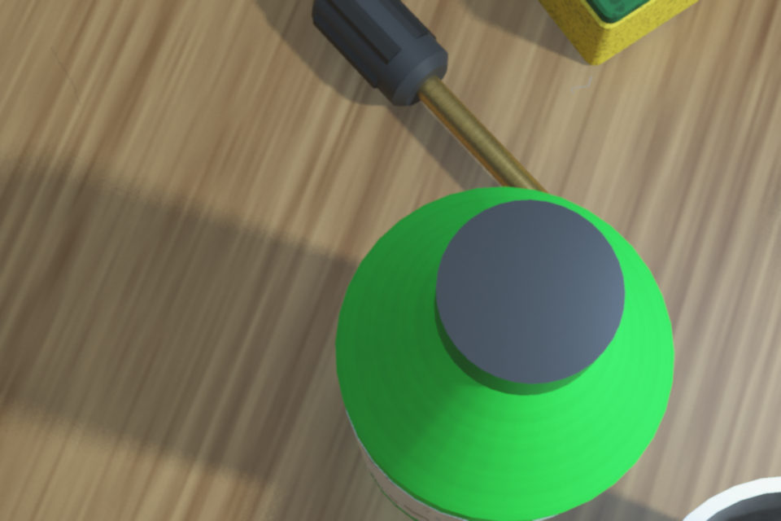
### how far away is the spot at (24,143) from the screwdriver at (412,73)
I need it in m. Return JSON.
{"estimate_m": 0.125}

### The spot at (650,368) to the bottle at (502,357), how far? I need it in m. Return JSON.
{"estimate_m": 0.052}

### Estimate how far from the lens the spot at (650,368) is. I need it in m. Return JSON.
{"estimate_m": 0.225}

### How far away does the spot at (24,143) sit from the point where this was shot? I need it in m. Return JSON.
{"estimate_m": 0.372}

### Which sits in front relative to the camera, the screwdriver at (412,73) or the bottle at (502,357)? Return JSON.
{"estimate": "bottle"}

